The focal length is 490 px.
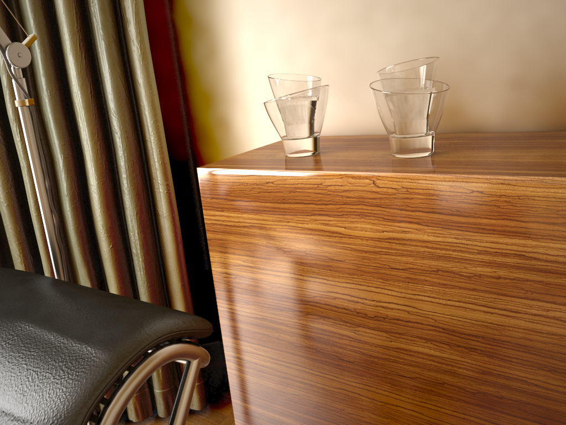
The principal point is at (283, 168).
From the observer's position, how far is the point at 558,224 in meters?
0.73

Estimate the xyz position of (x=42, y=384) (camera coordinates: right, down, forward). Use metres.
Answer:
(-0.28, 0.25, 0.57)

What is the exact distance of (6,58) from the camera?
0.96m

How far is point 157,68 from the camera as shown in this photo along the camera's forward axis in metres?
1.68

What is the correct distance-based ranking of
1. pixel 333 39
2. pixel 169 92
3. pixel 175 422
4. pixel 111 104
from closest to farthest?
pixel 175 422 < pixel 333 39 < pixel 111 104 < pixel 169 92

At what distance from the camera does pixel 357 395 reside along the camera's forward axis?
102 centimetres

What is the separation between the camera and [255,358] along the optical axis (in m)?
1.17

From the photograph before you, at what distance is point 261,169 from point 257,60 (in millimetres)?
579

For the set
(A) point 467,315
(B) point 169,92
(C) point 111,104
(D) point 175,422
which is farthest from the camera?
(B) point 169,92

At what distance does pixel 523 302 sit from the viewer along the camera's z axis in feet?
2.59

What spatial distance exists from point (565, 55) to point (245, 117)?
0.90 m

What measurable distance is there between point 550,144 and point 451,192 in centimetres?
29

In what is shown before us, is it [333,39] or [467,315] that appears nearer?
[467,315]

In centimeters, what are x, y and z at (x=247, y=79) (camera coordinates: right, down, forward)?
(-11, -28, 154)

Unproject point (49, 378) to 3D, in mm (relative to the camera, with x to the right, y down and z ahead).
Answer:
(-276, 247, 576)

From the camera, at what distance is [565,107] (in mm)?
1078

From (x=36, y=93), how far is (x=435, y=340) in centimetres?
130

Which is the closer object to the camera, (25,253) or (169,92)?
(25,253)

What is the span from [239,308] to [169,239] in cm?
47

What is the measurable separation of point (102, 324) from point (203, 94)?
43.9 inches

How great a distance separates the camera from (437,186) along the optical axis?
82cm

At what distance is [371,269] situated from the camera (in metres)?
0.93

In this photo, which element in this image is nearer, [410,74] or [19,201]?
[410,74]
